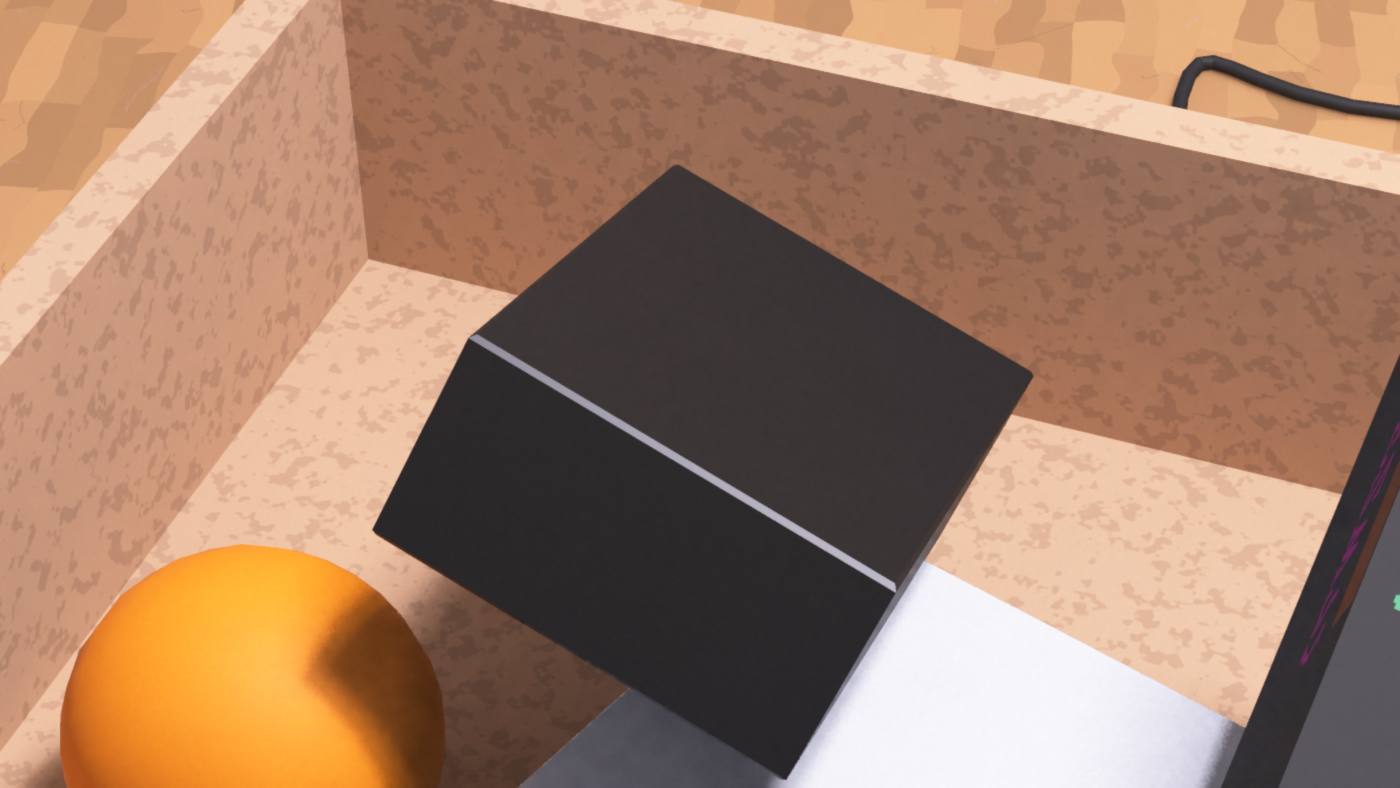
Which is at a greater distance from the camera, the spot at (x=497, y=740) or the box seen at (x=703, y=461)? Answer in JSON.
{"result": "spot at (x=497, y=740)"}
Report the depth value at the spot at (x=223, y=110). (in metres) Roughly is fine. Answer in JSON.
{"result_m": 0.62}
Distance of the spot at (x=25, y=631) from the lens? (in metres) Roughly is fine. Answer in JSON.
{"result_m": 0.60}
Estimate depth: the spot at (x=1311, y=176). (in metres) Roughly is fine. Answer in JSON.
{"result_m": 0.60}
